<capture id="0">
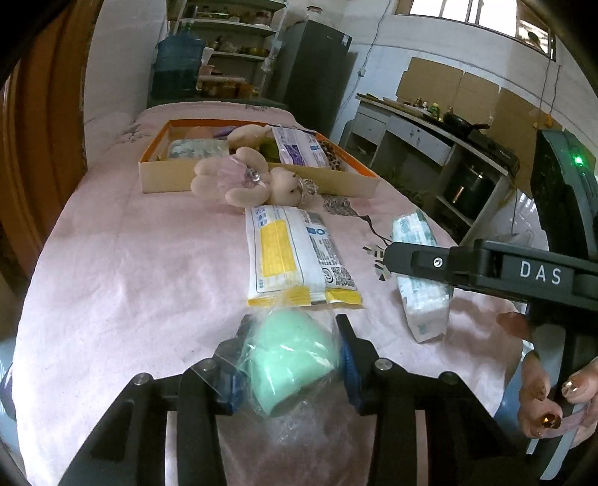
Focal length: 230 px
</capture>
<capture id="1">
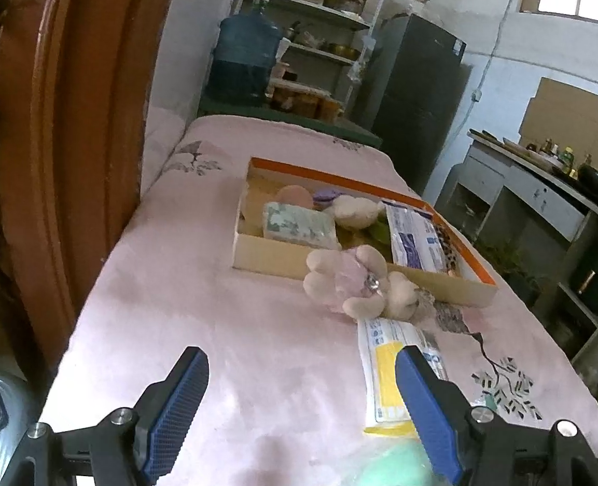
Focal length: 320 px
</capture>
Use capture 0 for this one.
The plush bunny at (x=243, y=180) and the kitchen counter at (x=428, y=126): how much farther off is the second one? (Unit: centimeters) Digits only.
77
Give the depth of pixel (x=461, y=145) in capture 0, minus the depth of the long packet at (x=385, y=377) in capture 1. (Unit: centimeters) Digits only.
66
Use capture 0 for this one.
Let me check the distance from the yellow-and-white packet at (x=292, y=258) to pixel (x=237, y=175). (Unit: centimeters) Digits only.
9
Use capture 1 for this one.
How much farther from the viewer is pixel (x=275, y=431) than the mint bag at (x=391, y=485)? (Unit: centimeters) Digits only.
4
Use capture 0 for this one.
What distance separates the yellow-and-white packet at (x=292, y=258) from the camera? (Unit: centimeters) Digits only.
15
